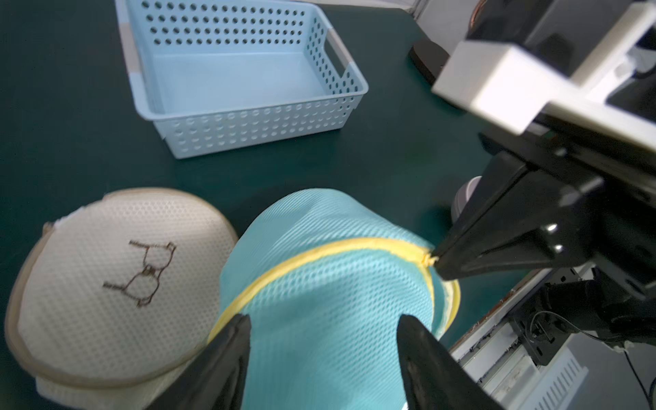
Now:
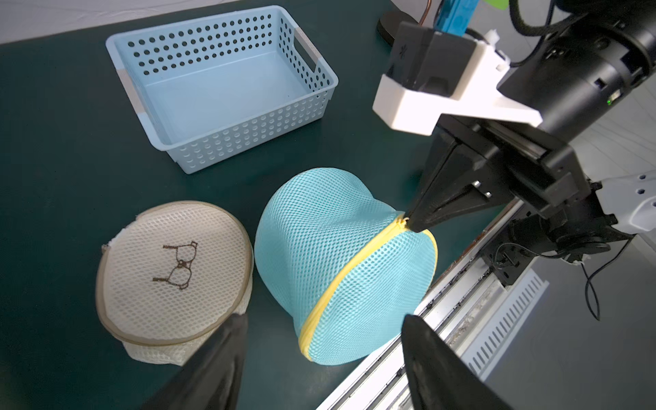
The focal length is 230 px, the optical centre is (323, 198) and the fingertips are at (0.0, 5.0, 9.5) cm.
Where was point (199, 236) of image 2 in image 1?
[180, 237]
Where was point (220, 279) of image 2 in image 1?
[195, 300]
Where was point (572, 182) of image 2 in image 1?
out of view
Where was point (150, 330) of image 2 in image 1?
[79, 362]
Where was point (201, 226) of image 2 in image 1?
[186, 226]
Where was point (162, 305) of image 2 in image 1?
[107, 325]
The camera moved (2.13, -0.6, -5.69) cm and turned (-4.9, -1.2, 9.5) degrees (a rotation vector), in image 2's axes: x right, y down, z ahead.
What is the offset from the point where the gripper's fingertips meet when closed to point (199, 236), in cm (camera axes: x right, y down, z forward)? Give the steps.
In image 1: (180, 237)
Lens distortion: small
Corrected for the turn = (180, 237) rotated by (4.9, 1.2, -9.5) degrees = (195, 239)
Shift in x = 195 - 199 = -4 px, too small to triangulate
Depth ~ 28.5 cm
Right of the camera ~ -15.5 cm
Down from the camera ~ 4.4 cm
Offset = (right, down, depth) - fingertips = (-15.5, 4.4, 28.5) - (0.0, 5.0, 9.5) = (-15.5, -0.6, 19.0) cm
Would closing now pinch that exact spot? no
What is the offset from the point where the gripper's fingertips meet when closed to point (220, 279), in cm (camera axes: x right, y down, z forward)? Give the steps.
In image 1: (195, 300)
Lens distortion: small, but non-square pixels can throw off triangulation
Depth ~ 26.3 cm
Right of the camera ~ -11.8 cm
Down from the camera ~ 8.6 cm
Offset = (right, down, depth) - fingertips = (-11.8, 8.6, 26.3) - (0.0, 5.0, 9.5) = (-11.8, 3.6, 16.8) cm
Would closing now pinch that exact spot? no
